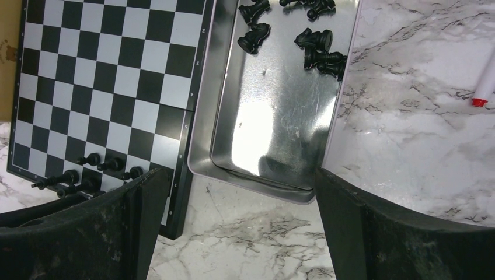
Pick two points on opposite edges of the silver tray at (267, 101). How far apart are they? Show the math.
Real size: about 12.2 cm
Edge pixels: (203, 73), (337, 103)
Apparent size = sqrt((337 - 203)^2 + (103 - 73)^2) = 137 px
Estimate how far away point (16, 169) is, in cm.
34.5
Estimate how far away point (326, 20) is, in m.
0.227
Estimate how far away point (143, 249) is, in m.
0.115
